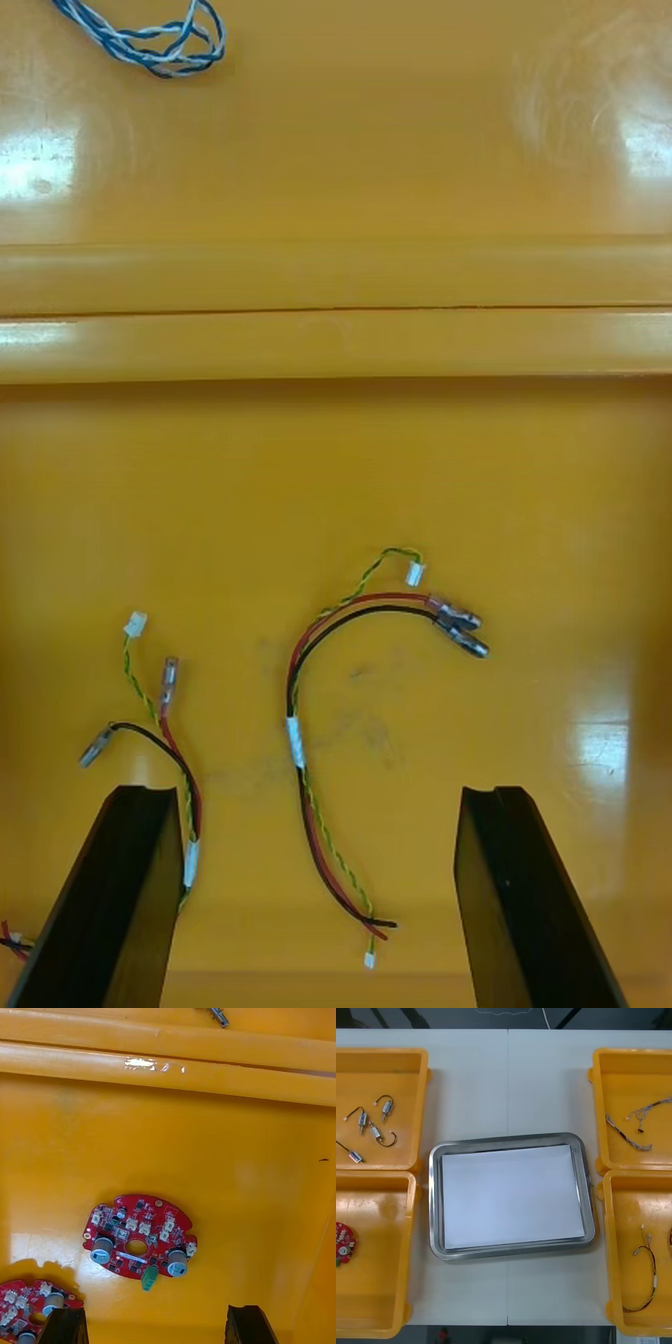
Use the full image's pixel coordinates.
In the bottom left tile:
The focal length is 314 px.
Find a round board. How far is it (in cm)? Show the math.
Pixel: (139, 1234)
Endpoints: (92, 1211), (187, 1261)
Apparent size = √((187 - 92)² + (1261 - 1211)²) = 107 px
Physical size ≈ 8.6 cm
Depth = focal length × physical size / apparent size = 314 × 8.6 / 107 = 25.2 cm
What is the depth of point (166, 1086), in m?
0.16
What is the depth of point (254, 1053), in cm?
15.8
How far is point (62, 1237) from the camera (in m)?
0.27
